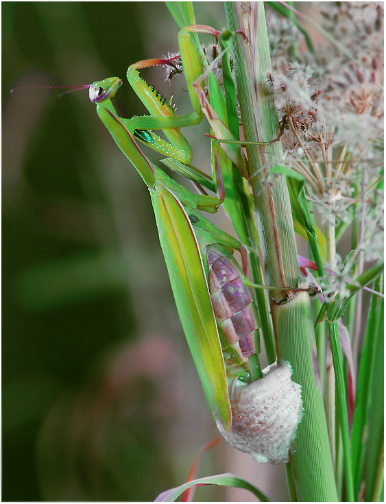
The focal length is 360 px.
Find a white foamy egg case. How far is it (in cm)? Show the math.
Location: (266, 414)
Opposite edges: (254, 458), (280, 361)
Apparent size = √((280 − 254)² + (458 − 361)²) = 100 px
Actual size ≈ 1.9 cm
Depth = focal length × actual size / apparent size = 360 × 1.9 / 100 = 6.8 cm
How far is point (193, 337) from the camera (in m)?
0.075
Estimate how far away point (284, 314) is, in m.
0.065
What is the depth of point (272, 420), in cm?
6.6
